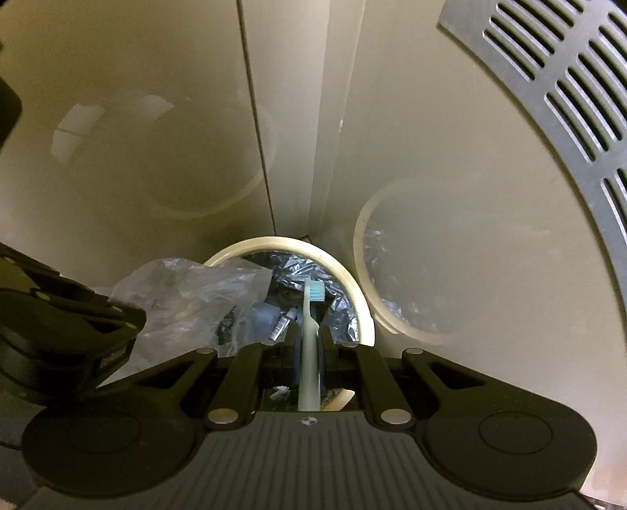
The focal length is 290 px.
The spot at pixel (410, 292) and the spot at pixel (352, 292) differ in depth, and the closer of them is the spot at pixel (410, 292).
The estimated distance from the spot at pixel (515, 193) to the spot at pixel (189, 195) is 13.2 in.
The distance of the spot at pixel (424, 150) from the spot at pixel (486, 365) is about 6.8 in.
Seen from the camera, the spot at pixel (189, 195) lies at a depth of 13.1 in.
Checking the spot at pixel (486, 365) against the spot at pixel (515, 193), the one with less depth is the spot at pixel (515, 193).
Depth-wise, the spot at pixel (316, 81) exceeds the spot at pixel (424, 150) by 2.7 in.
